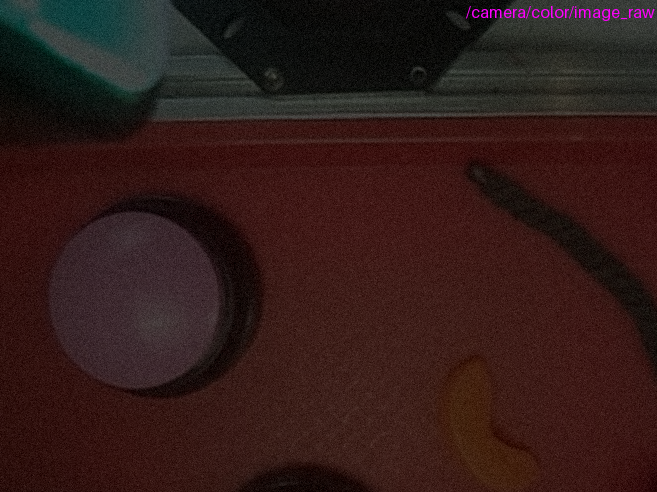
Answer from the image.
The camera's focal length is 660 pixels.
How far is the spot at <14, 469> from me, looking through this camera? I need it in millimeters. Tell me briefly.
Close to 311 millimeters.
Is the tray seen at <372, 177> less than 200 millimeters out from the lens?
no
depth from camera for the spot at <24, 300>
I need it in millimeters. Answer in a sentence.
The spot at <24, 300> sits about 309 millimeters away.
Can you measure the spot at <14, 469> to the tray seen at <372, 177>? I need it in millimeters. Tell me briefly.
Estimated: 214 millimeters.
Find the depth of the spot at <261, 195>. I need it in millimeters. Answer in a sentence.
The spot at <261, 195> sits about 293 millimeters away.
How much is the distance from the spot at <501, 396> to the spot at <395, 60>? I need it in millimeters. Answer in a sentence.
They're about 150 millimeters apart.
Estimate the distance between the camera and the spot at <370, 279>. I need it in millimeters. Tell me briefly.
Depth: 288 millimeters.
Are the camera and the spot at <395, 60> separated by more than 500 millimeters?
no
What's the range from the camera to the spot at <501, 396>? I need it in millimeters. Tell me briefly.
Estimated at 281 millimeters.
